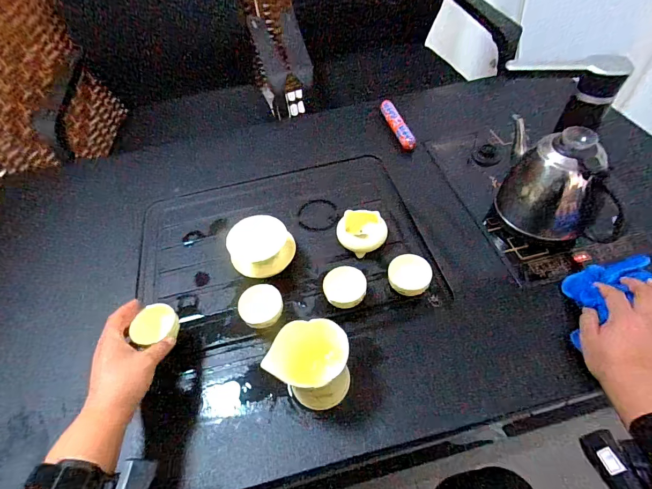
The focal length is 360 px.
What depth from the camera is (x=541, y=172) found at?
51.9 centimetres

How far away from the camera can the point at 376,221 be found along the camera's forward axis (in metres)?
0.564

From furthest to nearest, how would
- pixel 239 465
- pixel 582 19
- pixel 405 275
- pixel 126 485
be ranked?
pixel 582 19 > pixel 405 275 > pixel 239 465 > pixel 126 485

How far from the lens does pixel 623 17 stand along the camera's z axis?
0.856 m

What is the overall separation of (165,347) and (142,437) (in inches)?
4.39

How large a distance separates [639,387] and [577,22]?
1003mm

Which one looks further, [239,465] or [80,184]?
[80,184]

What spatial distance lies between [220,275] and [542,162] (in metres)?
0.514

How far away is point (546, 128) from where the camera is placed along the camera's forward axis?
2.006 feet

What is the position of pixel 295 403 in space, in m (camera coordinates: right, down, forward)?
(-0.038, 0.201, 0.452)

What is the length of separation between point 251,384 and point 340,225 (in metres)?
0.269

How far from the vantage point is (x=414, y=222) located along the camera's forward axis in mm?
615

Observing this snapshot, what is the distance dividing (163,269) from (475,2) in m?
1.016

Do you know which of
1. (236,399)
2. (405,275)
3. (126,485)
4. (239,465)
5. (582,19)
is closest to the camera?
(126,485)

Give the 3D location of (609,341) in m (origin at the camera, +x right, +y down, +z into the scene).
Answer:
(0.332, 0.113, 0.417)

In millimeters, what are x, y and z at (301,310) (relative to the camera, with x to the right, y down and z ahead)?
(-37, 98, 528)

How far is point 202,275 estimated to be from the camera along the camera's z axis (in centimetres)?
58.0

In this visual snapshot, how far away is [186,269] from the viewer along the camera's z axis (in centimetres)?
58.9

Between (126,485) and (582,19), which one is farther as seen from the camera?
(582,19)

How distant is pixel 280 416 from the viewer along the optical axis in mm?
445

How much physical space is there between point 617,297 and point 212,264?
0.573 metres

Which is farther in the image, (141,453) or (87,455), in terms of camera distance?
(141,453)

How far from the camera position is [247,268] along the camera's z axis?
1.806ft
